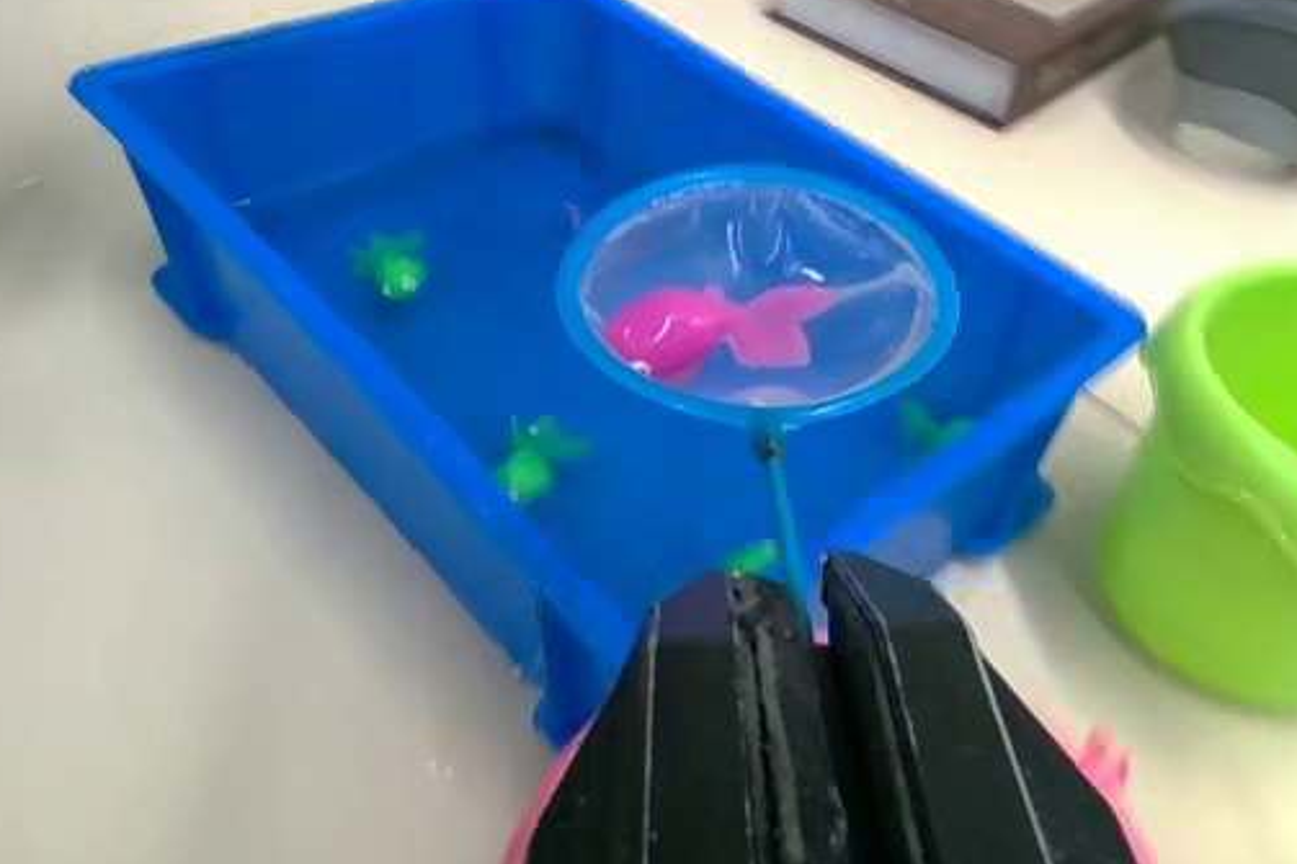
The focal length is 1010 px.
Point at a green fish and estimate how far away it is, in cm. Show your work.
Pixel: (393, 261)
Endpoints: (354, 270), (426, 265)
Apparent span = sqrt((426 - 354)**2 + (270 - 265)**2) = 72 px
True span ~ 2.7 cm
Depth = focal length * true span / apparent span = 1010 * 2.7 / 72 = 37.9 cm
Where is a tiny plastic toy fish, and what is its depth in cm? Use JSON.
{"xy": [542, 447], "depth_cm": 31.3}
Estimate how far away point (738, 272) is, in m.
0.191
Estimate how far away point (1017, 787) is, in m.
0.062
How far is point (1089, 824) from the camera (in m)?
0.061
